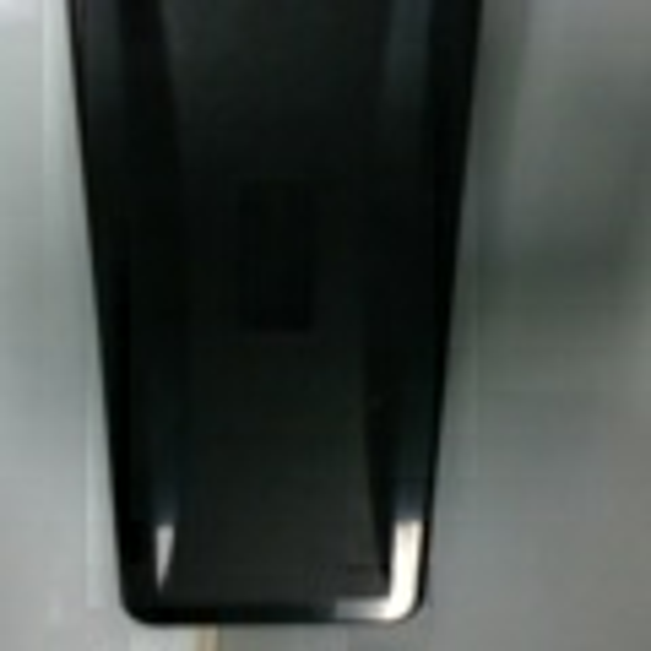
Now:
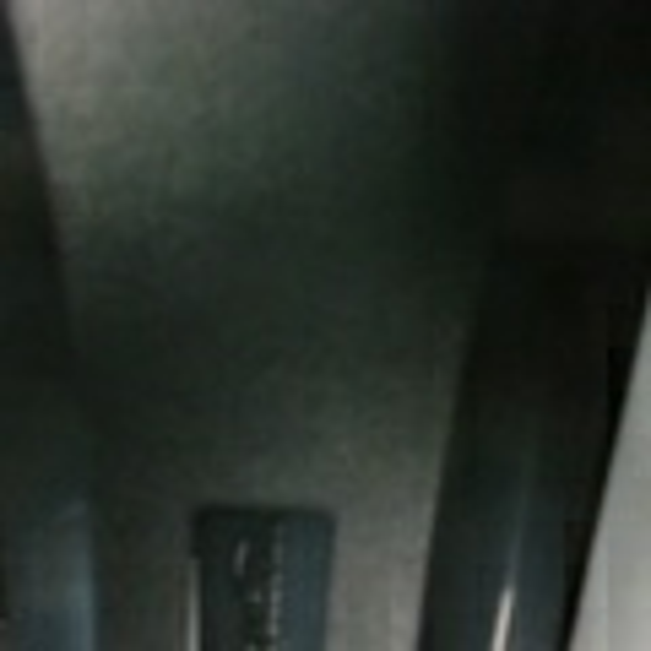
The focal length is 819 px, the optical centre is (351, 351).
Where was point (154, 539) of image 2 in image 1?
[216, 206]
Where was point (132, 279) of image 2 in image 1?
[200, 37]
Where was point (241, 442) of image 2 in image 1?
[262, 140]
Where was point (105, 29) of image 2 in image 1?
out of view
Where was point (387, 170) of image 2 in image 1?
out of view
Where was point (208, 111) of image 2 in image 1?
out of view
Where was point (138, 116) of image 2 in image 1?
out of view
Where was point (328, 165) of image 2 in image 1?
out of view
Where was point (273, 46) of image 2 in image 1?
out of view
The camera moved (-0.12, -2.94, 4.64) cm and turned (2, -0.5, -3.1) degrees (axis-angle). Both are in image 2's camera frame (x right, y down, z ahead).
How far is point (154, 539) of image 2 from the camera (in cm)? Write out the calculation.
Match in image 1: (216, 206)
Lens distortion: small
Without the rotation = (216, 206) rotated by (-2, 0.5, 3.1) degrees = (231, 229)
Parallax in y = 229 - 539 = -310 px
Pixels from centre = 229 - 351 = -122 px
Depth = (focal length × move down - pixels from centre × move ahead) / parallax = (819 × (-2.94) - (-122) × 4.64) / (-310) = (-2407.86 - (-566.08)) / (-310) = -1841.78 / (-310) = 5.9 cm
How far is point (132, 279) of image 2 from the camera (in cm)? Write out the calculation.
Match in image 1: (200, 37)
Lens distortion: small
Without the rotation = (200, 37) rotated by (-2, 0.5, 3.1) degrees = (225, 62)
Parallax in y = 62 - 279 = -217 px
Pixels from centre = 62 - 351 = -289 px
Depth = (focal length × move down - pixels from centre × move ahead) / parallax = (819 × (-2.94) - (-289) × 4.64) / (-217) = (-2407.86 - (-1340.96)) / (-217) = -1066.9 / (-217) = 4.9 cm
